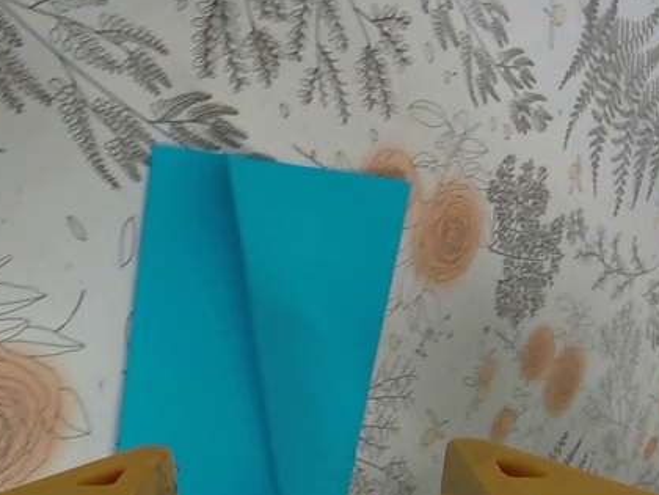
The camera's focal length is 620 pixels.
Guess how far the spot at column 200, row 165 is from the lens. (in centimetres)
roughly 16.3 centimetres
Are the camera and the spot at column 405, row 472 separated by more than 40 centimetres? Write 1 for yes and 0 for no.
0
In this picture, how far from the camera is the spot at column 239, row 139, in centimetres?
roughly 17.1 centimetres
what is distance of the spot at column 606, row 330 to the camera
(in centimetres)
roughly 36.2 centimetres
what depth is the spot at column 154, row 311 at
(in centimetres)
roughly 16.4 centimetres
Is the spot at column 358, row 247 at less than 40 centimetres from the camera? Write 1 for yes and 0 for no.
1
